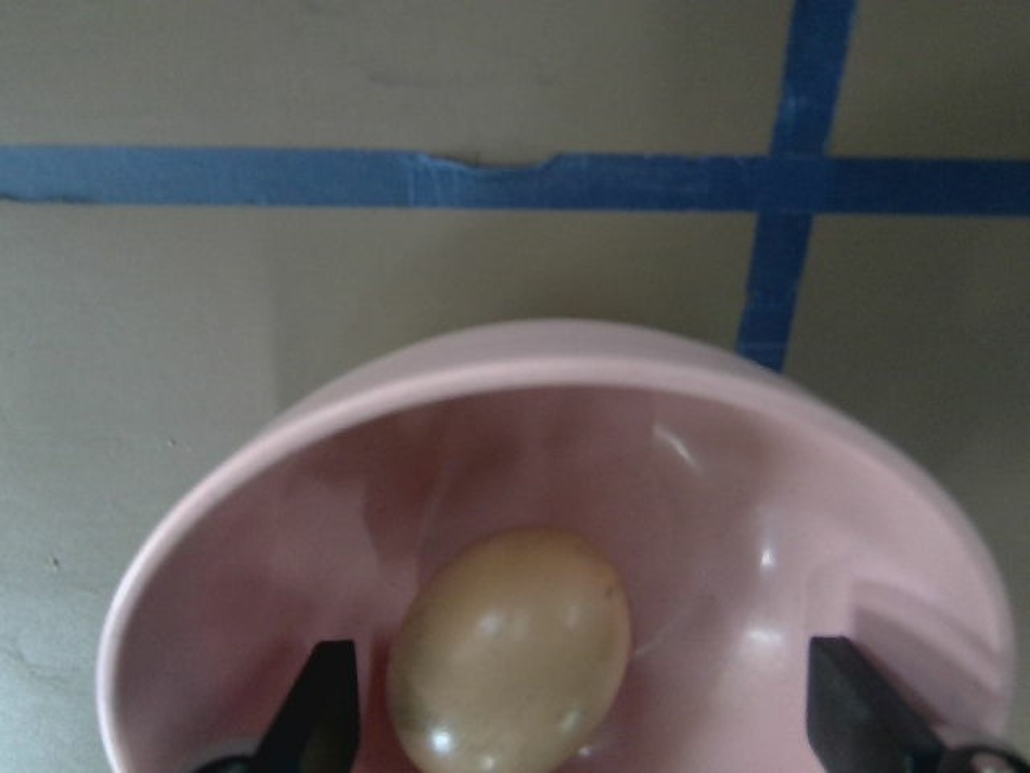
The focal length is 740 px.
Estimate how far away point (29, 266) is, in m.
0.13
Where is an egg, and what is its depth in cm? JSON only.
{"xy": [509, 656], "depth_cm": 13.0}
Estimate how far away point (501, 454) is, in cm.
14.3
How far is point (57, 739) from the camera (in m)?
0.19
